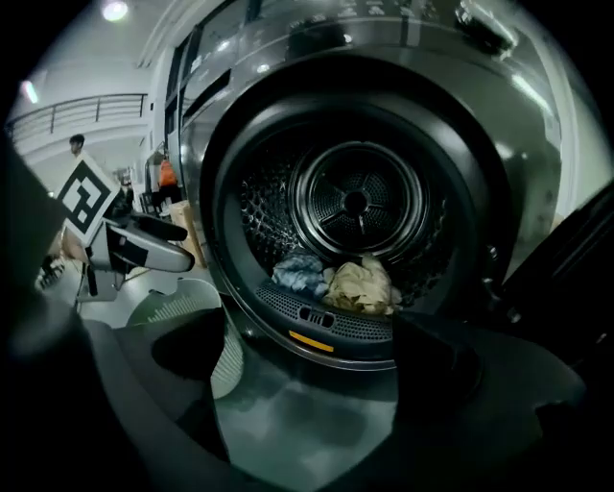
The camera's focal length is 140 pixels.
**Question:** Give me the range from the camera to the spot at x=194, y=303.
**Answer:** 17.7 inches

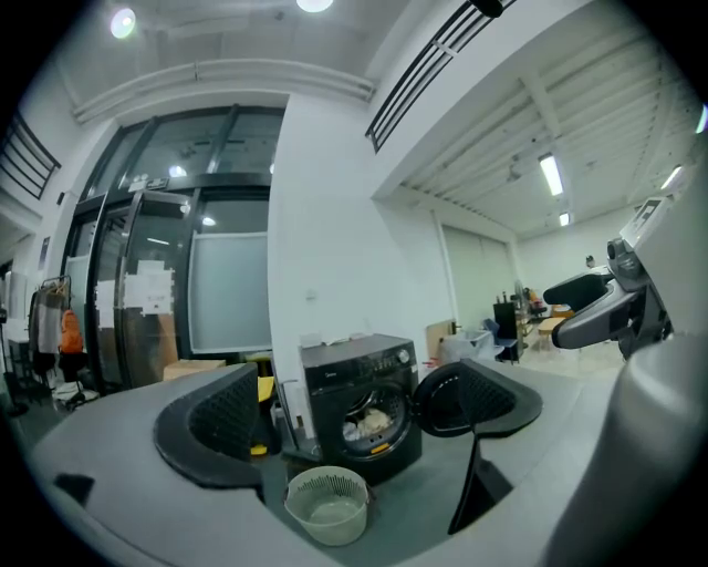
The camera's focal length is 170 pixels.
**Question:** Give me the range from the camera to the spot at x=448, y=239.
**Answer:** 108.7 inches

